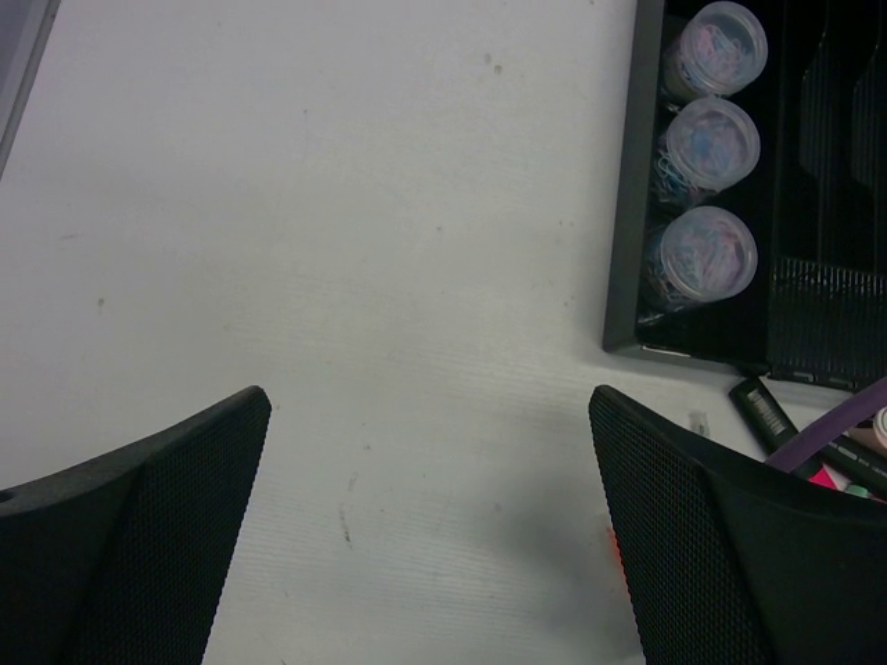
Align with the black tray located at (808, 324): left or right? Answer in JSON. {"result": "right"}
